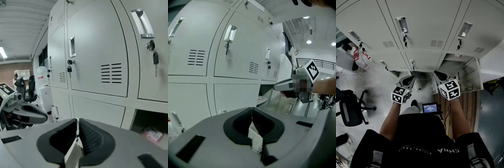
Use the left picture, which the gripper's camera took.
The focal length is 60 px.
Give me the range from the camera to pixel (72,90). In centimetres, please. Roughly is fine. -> approximately 35 centimetres
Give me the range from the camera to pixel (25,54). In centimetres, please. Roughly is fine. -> approximately 313 centimetres
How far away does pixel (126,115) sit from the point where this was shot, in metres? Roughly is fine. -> approximately 0.18 metres
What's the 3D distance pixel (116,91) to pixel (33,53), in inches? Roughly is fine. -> approximately 187 inches
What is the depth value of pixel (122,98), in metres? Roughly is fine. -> approximately 0.19 metres
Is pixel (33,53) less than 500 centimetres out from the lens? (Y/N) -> Y
